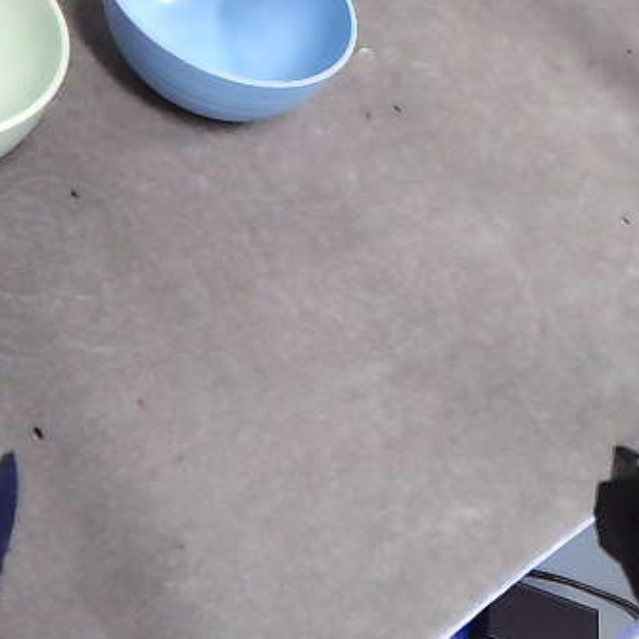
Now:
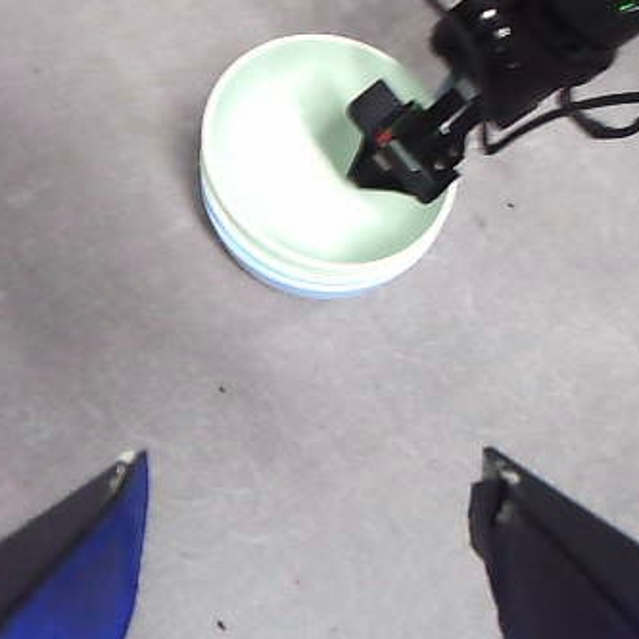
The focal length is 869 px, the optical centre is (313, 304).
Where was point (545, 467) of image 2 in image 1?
[423, 341]
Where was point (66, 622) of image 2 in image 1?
on the gripper
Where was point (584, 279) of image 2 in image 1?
[464, 186]
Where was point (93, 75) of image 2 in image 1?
out of view
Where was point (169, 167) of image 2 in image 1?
out of view
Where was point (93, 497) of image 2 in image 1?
on the gripper
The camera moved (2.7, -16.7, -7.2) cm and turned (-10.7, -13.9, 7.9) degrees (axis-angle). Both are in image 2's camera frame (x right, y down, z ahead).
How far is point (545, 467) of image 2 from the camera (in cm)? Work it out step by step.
Same point in image 1: (423, 341)
Lens distortion: small
Without the rotation = (423, 341) rotated by (10.7, 13.9, -7.9) degrees = (644, 142)
Shift in y = 142 − 467 = -325 px
Pixels from centre = 142 − 304 = -162 px
Depth = (focal length × move down − pixels from centre × move ahead) ÷ shift = (869 × (-16.7) − (-162) × (-7.2)) ÷ (-325) = (-14512.3 − 1166.4) ÷ (-325) = -15678.7 ÷ (-325) = 48.2 cm
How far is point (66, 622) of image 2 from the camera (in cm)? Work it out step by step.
Same point in image 1: it moves with the camera, so can't triangulate
Depth ≈ 9.7 cm
